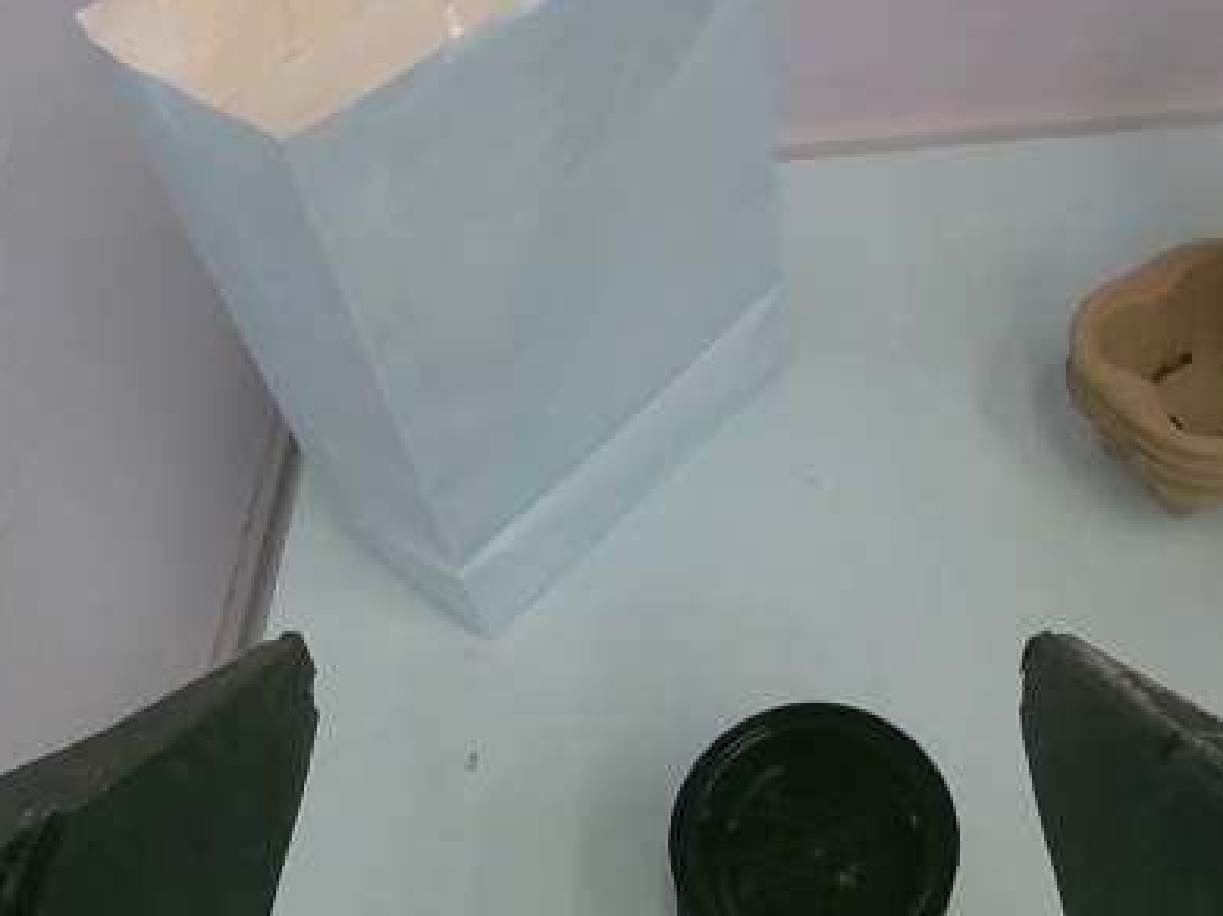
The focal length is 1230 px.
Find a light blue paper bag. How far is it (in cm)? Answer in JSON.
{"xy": [487, 246], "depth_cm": 40.5}
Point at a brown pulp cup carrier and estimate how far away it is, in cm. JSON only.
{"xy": [1218, 396], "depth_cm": 54.5}
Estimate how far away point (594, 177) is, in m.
0.427
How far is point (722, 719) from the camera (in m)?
0.504
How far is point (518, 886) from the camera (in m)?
0.470
